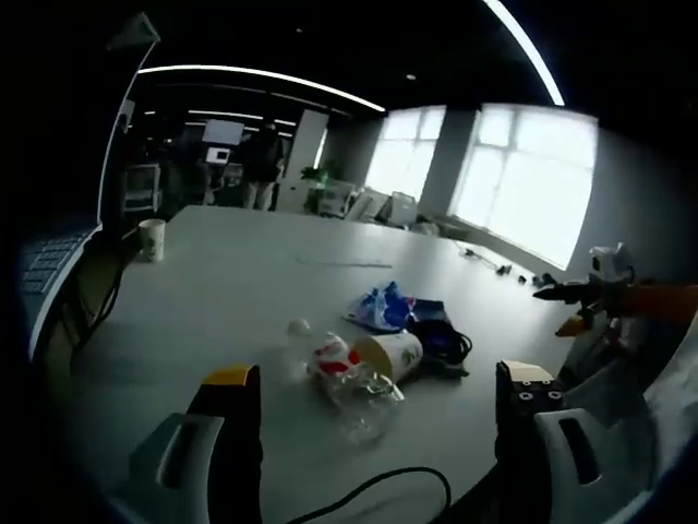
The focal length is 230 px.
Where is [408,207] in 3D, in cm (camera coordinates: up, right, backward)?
(71.4, 42.0, -258.0)

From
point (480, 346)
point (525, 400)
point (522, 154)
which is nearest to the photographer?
point (525, 400)

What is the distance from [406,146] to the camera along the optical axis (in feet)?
12.037

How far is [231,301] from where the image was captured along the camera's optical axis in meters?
0.335

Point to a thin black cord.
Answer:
[380, 476]

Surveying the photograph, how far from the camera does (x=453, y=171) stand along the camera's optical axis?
2851 mm

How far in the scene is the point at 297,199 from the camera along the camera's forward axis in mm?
3072

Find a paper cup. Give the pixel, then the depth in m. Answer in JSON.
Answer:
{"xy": [392, 352], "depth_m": 0.253}

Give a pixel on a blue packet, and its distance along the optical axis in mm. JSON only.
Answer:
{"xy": [384, 307], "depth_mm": 424}

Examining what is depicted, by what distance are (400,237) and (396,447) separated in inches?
44.13

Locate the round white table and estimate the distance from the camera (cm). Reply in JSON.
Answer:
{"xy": [272, 273], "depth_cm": 47.1}

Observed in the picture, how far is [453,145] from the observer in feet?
9.289

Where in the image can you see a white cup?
(152, 239)

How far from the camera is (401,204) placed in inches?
99.02

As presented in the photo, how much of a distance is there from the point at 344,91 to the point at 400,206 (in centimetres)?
274.3

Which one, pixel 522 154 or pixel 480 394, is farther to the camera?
pixel 522 154

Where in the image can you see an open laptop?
(55,257)

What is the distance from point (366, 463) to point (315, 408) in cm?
8.2

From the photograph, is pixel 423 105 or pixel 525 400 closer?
pixel 525 400

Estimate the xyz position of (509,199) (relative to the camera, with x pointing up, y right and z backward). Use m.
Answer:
(0.814, 1.585, -2.236)

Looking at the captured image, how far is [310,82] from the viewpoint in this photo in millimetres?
2878

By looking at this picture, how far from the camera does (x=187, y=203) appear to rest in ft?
6.717

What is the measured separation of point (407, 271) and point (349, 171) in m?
4.828
